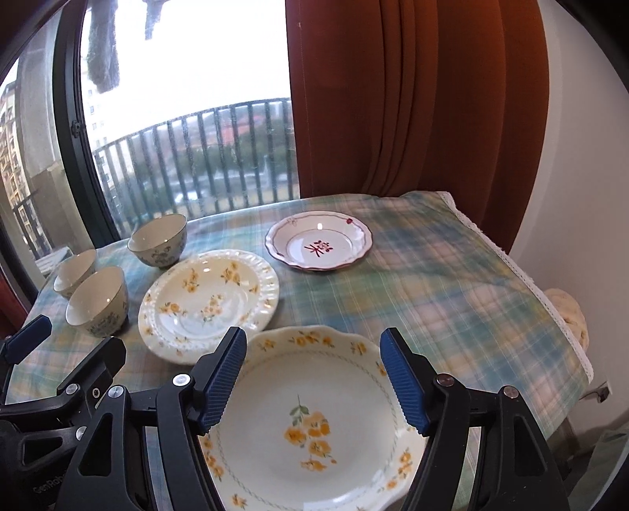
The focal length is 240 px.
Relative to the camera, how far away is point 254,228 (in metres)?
0.478

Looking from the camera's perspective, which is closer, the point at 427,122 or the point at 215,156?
the point at 427,122

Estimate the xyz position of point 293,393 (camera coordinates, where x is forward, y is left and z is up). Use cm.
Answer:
(22.5, 2.0, -12.7)

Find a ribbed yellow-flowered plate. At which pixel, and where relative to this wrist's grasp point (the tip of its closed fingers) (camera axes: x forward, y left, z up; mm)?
(208,300), offset (191, 149, -8)

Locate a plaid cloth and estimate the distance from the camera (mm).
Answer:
[451, 283], 325 mm

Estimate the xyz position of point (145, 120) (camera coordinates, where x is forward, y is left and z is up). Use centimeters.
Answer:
(45.6, 46.5, 41.6)

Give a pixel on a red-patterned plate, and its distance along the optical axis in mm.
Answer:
[318,239], 427 mm

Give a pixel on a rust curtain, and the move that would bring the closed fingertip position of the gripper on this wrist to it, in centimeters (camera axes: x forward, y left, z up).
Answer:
[413, 98], offset (23.0, -19.8, 37.5)

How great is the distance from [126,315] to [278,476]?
295 millimetres

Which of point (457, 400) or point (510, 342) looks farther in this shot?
point (510, 342)

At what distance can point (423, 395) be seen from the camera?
0.067 meters

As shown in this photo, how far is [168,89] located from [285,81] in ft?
1.039

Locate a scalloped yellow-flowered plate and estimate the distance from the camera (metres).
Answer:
[310,424], 0.198 metres

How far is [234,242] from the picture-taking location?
1.452 ft

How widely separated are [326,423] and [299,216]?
35.4cm

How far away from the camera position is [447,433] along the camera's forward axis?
49mm

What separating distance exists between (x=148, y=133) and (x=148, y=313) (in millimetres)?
552

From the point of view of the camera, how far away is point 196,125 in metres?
0.516

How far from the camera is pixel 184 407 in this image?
61 mm

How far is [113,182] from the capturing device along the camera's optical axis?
1.761ft

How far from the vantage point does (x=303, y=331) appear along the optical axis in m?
0.247

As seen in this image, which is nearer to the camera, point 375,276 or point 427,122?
point 375,276
